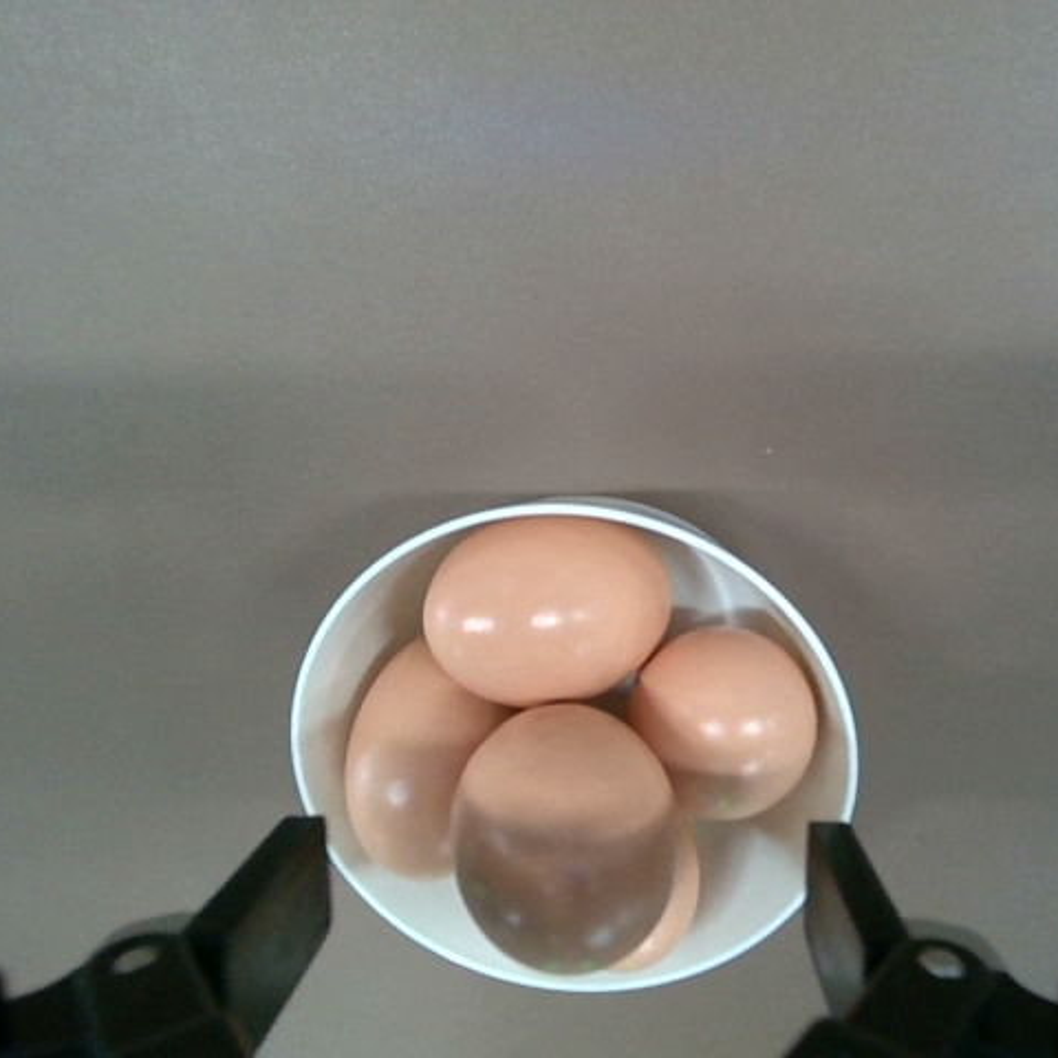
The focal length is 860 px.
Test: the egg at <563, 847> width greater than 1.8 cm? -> yes
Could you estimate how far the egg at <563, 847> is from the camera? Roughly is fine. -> Looking through the camera, the egg at <563, 847> is about 0.15 m away.
